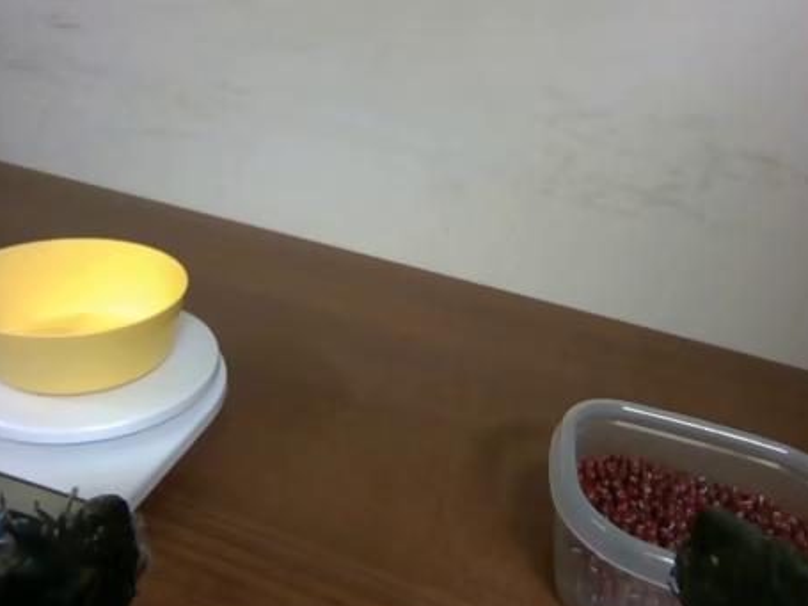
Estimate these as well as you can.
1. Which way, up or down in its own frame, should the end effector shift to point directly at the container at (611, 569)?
You'd move down.
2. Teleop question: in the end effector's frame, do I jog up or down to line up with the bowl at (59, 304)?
Go down.
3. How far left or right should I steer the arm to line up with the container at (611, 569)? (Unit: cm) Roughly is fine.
8cm right.
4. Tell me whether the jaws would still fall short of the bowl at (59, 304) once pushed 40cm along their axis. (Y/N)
N.
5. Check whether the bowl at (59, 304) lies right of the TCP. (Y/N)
N.
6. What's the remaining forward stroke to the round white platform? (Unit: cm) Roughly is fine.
About 17cm along the axis.
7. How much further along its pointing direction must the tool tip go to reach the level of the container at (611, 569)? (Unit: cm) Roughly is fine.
Roughly 11cm ahead of the tips.
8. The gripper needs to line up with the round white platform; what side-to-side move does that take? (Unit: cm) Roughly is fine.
About 20cm left.
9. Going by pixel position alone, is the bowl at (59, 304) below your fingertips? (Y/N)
N.
